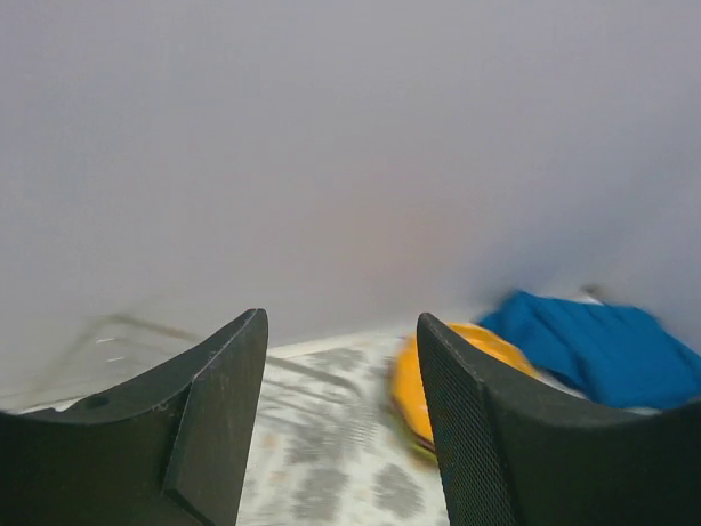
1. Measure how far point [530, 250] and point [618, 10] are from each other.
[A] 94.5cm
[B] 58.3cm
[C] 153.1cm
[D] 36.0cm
D
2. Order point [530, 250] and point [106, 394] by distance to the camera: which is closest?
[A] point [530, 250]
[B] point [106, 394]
B
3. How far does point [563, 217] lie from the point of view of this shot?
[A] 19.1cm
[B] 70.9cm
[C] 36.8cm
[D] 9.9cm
B
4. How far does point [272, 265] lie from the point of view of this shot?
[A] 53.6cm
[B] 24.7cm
A
